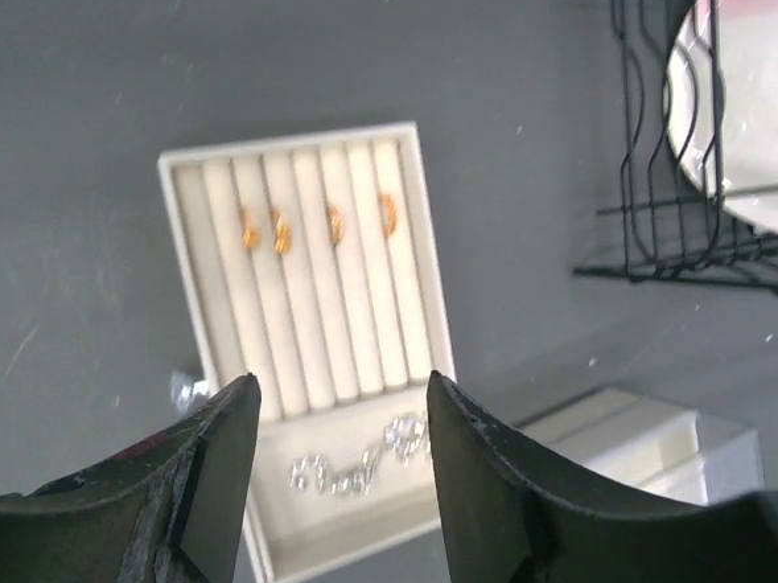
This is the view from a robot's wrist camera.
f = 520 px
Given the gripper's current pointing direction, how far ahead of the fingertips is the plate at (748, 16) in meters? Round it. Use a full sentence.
In the gripper's forward direction, the gap from the tips to the plate measures 0.28 m.
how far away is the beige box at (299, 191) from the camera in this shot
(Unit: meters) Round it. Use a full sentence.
The z-distance from the camera to the beige box at (299, 191) is 0.27 m.
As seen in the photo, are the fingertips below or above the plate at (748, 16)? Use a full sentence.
In the photo, the fingertips are below the plate at (748, 16).
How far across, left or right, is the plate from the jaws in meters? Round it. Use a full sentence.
Laterally, the plate lies away from the gripper tips by 0.26 m right.
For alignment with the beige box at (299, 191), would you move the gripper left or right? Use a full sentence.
For alignment with the beige box at (299, 191), the direction of travel is left.
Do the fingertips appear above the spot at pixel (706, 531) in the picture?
Yes.
